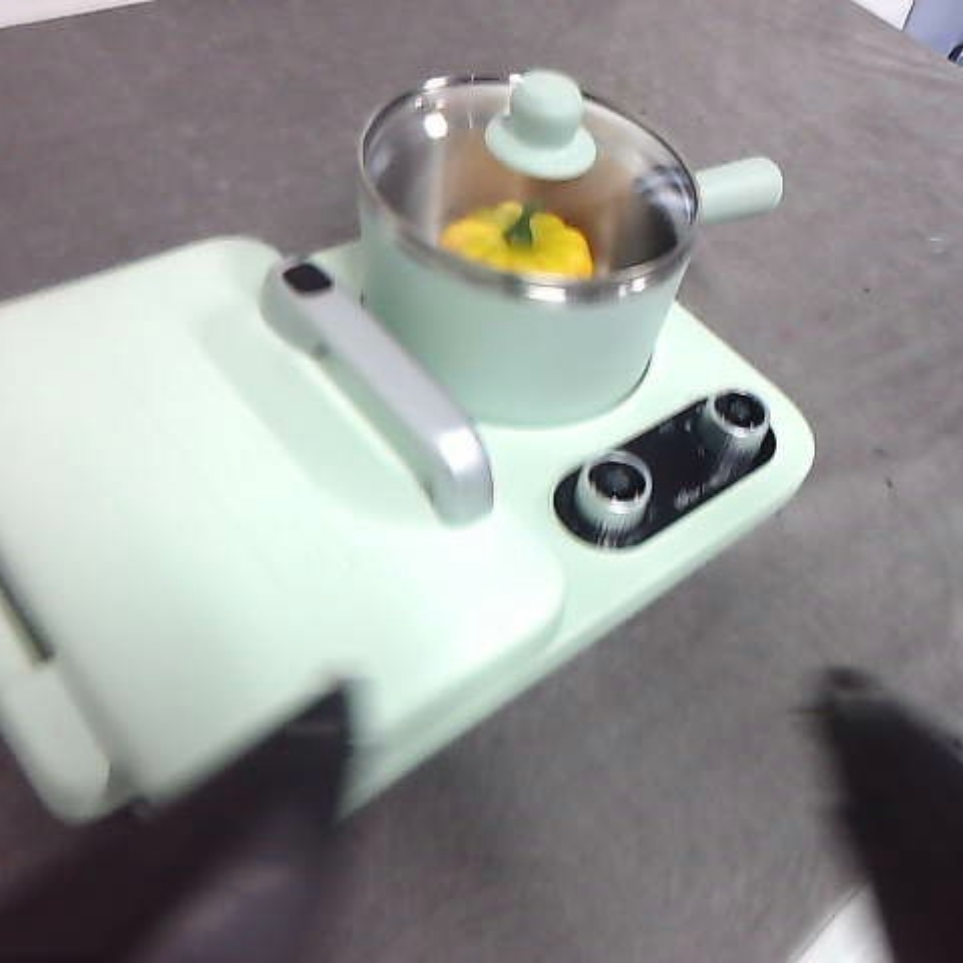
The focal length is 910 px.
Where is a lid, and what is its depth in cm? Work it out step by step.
Pixel: (428, 161)
Edge pixels: (362, 140), (694, 219)
Apparent span = sqrt((694 - 362)**2 + (219 - 140)**2) = 341 px
Real span ~ 15.5 cm
Distance = focal length * real span / apparent span = 910 * 15.5 / 341 = 41.4 cm
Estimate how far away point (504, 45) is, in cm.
76.3
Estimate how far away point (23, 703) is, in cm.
29.7
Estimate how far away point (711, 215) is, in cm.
49.1
